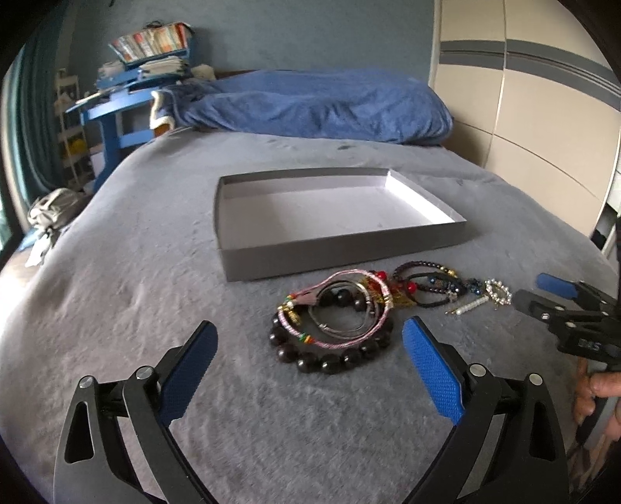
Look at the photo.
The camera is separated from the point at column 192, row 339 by 8.9 cm.
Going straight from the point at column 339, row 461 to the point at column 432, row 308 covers 14.8 cm.
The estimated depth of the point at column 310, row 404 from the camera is 12.3 cm.
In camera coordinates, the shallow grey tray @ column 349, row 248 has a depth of 21.5 cm.
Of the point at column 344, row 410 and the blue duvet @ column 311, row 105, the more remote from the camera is the blue duvet @ column 311, row 105.
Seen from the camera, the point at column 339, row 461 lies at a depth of 9.3 cm.
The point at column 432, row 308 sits 18.9 cm from the camera.
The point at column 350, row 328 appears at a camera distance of 17.3 cm.
